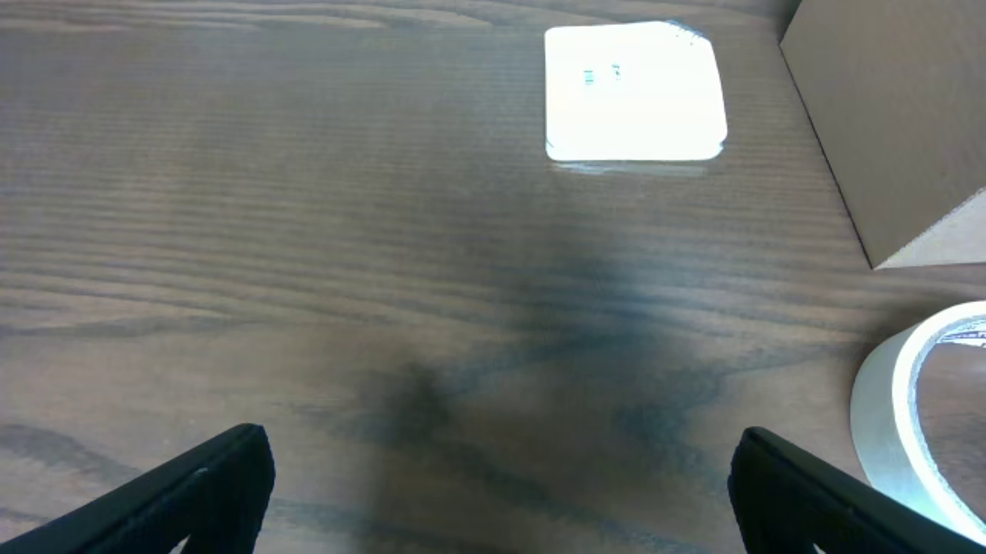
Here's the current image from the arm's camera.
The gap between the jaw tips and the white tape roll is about 138 millimeters.
